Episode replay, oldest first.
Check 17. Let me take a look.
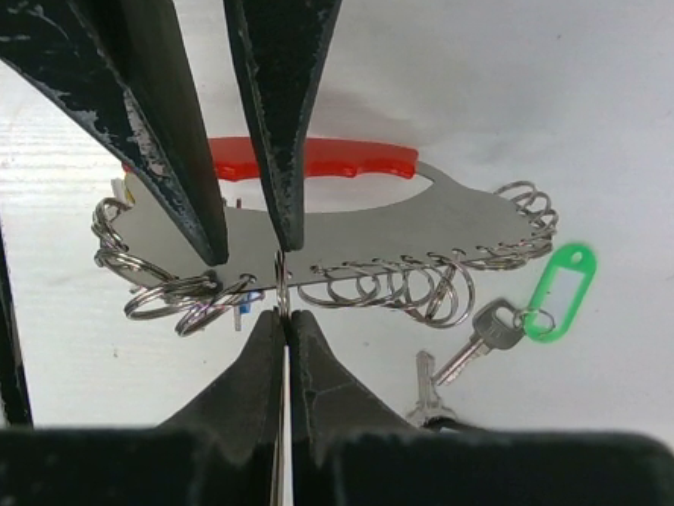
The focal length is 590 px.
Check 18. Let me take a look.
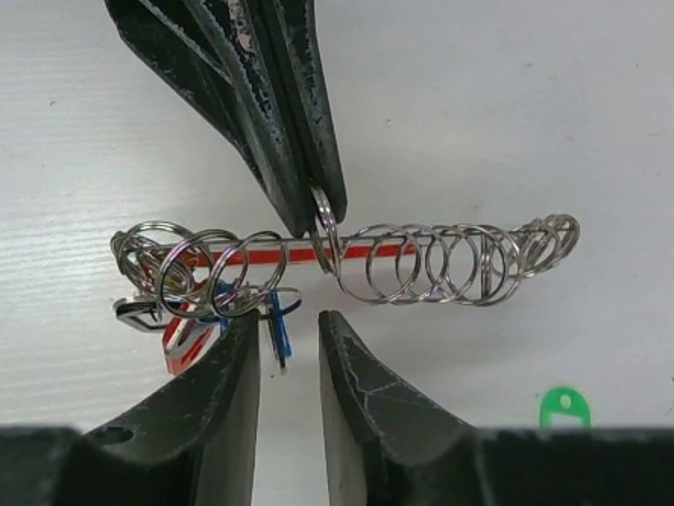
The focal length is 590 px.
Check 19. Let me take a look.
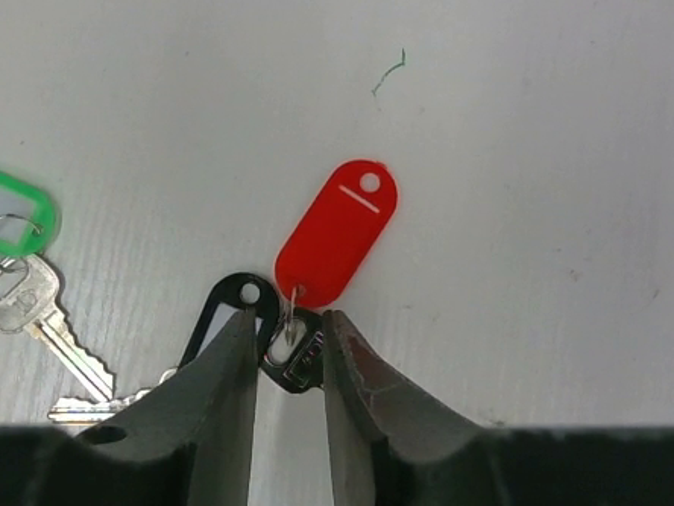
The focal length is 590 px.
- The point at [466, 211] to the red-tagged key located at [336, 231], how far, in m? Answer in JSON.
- {"value_m": 0.040}
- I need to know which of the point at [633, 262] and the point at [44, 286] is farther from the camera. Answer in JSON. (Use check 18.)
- {"value": "point at [633, 262]"}
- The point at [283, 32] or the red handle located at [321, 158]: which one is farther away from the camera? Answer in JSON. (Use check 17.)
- {"value": "red handle located at [321, 158]"}
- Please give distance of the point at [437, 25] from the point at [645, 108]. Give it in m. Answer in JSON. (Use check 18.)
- {"value_m": 0.112}
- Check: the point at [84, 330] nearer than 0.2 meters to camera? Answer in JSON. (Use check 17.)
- {"value": false}
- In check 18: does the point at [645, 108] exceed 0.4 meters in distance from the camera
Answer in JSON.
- {"value": false}
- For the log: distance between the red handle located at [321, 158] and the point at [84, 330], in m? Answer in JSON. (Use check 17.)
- {"value_m": 0.133}
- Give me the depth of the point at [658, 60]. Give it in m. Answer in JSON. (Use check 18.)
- {"value_m": 0.315}
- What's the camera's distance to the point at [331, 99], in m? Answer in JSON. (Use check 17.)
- {"value_m": 0.234}
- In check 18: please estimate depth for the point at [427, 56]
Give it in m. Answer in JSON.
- {"value_m": 0.297}
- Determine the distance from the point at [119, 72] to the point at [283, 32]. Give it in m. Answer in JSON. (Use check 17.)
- {"value_m": 0.024}
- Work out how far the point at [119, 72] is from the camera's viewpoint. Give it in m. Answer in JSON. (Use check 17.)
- {"value_m": 0.082}
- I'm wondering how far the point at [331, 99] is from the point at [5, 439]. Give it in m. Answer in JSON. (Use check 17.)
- {"value_m": 0.214}
